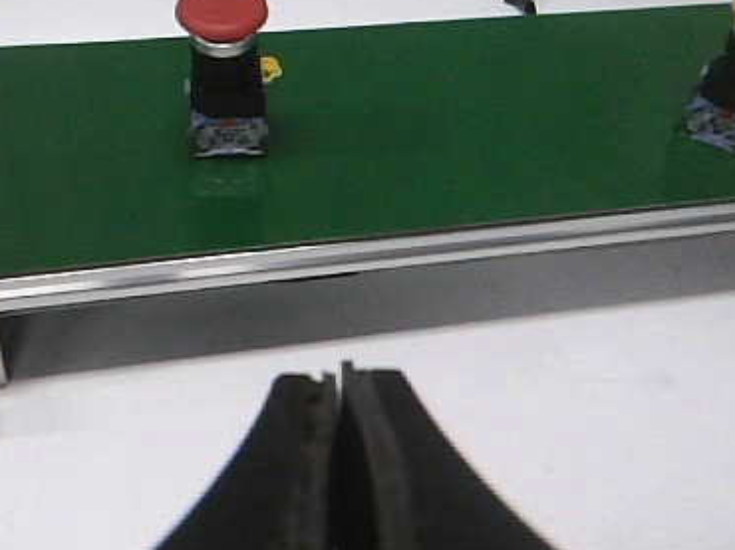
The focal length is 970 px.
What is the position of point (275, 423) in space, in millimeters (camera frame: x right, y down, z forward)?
(-10, 16, 105)

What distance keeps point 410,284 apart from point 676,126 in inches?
5.99

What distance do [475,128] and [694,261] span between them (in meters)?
0.146

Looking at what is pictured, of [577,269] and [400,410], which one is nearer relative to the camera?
[400,410]

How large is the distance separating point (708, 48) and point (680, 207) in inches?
5.00

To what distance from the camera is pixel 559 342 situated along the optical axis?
0.479m

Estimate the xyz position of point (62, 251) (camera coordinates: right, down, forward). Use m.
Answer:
(-0.125, -0.010, 0.395)

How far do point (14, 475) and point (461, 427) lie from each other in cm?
19.2

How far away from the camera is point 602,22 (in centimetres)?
53.3

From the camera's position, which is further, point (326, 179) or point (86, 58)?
point (86, 58)

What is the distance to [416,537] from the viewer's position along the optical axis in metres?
0.081

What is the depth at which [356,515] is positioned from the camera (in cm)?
10.4

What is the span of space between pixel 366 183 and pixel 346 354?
8.3cm

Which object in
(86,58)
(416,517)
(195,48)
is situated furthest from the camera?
(86,58)

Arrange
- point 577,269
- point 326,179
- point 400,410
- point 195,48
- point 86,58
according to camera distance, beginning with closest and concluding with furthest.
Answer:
point 400,410
point 195,48
point 326,179
point 86,58
point 577,269

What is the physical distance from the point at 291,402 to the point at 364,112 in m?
0.369

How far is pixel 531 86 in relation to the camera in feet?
1.614

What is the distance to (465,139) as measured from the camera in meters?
0.461

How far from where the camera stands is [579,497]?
427 millimetres

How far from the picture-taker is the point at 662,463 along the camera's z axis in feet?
1.448

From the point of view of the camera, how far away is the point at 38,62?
467 mm

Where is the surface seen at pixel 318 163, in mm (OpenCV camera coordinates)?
(-22, -51, 442)

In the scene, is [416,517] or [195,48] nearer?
[416,517]
